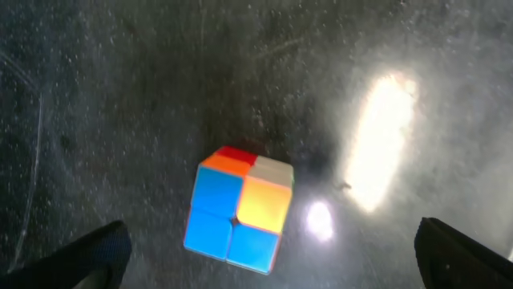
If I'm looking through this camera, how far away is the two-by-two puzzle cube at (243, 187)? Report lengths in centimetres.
13.8cm

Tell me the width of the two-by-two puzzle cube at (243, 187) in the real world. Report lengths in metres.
0.051m

